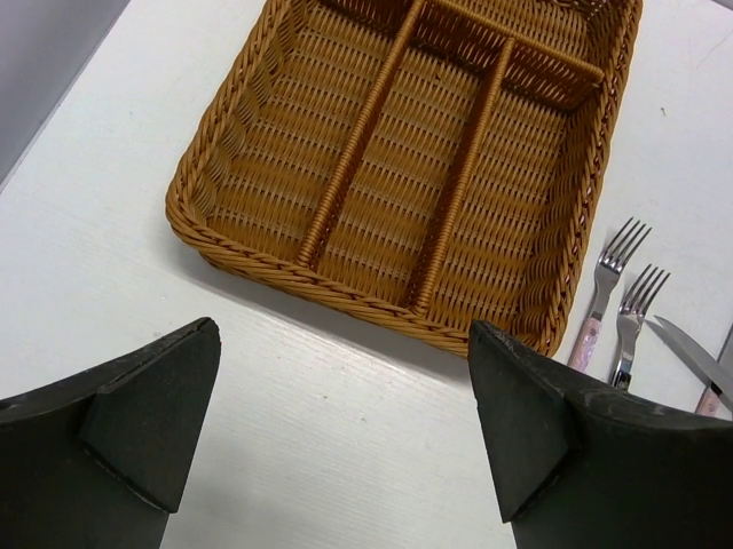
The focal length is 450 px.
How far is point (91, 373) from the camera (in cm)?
9.7
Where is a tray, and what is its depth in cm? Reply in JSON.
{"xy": [393, 165], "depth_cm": 38.8}
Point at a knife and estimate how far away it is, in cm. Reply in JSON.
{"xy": [716, 374], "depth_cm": 39.9}
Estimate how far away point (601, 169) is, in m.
0.357
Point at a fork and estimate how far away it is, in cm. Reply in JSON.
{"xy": [627, 240], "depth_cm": 41.6}
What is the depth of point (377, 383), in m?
0.353
